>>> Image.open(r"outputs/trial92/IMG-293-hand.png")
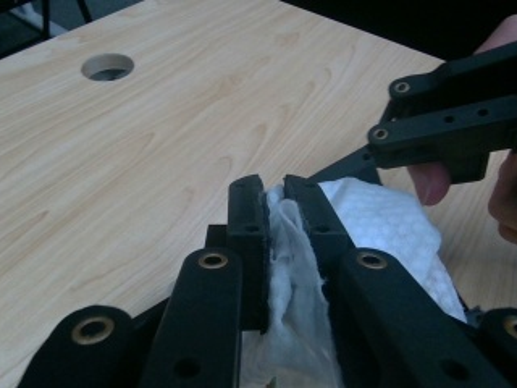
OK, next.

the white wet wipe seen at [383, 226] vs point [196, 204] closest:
the white wet wipe seen at [383, 226]
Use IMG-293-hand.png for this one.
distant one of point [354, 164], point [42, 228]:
point [42, 228]
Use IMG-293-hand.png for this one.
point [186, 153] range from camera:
10.5 inches
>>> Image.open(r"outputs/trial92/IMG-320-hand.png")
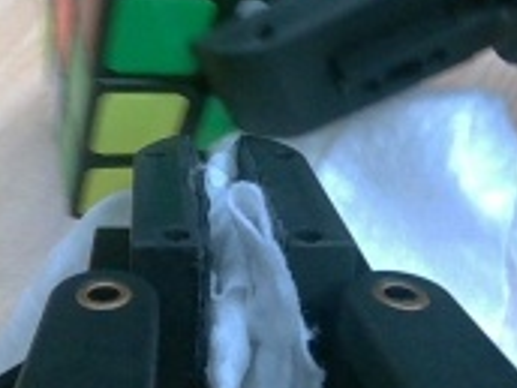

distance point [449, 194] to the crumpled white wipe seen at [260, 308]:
1.6 inches
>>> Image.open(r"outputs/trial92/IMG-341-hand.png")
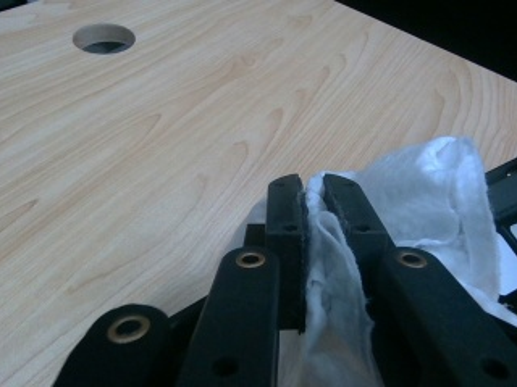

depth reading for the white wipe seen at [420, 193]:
4.0 inches
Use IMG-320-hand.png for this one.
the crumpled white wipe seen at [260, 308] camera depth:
3.2 inches
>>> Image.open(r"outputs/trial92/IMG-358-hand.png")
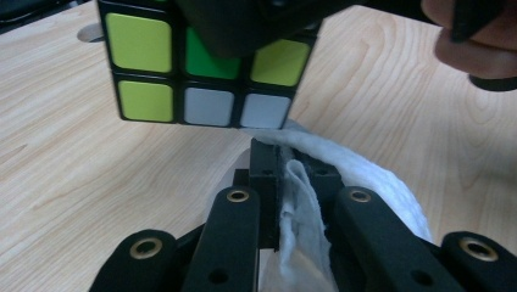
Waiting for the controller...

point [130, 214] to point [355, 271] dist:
5.7 inches
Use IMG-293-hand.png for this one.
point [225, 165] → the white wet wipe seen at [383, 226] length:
7.0 inches
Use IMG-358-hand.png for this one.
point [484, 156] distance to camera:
7.8 inches
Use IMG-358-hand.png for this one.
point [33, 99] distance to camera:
9.1 inches
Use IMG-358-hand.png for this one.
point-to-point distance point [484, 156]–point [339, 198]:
7.7 inches
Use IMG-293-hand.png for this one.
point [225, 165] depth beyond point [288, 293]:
7.2 inches
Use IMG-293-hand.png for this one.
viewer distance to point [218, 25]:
15.9 inches
